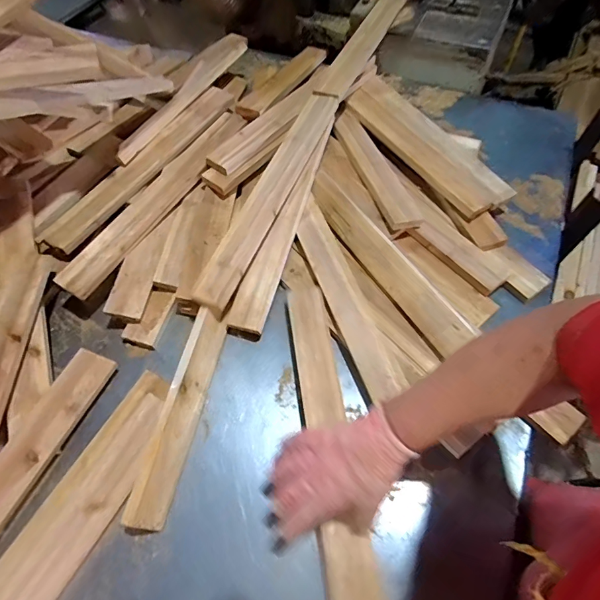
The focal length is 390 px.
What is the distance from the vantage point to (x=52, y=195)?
2.527 feet

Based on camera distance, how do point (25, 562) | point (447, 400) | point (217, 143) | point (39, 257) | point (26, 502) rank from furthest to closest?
point (217, 143) → point (39, 257) → point (26, 502) → point (25, 562) → point (447, 400)

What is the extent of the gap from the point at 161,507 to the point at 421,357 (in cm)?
44.1

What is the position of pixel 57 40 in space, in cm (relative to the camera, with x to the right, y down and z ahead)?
(-50.5, -53.9, 82.1)

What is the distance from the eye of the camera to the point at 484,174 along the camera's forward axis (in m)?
0.801

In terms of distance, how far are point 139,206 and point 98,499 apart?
0.487m

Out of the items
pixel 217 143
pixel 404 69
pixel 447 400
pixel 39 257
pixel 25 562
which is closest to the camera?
pixel 447 400

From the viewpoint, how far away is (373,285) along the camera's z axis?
710 mm

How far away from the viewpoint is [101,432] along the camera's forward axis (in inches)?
23.70

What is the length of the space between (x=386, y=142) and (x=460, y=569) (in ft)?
2.584

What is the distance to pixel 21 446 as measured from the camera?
21.70 inches

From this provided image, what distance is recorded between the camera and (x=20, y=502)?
548 mm

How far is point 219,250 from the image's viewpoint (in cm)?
67.6

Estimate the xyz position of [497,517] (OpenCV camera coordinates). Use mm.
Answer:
(274, 301, 547)

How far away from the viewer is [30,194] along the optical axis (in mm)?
752

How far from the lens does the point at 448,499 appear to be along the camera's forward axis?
1.818 ft

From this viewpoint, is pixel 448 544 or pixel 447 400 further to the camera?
pixel 448 544

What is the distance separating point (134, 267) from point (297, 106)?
1.536 feet

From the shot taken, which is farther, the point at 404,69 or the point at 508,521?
the point at 404,69

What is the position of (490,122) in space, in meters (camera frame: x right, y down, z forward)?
(0.461, -0.429, 0.956)

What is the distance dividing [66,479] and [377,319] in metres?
0.530

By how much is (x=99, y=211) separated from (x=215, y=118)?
12.50 inches
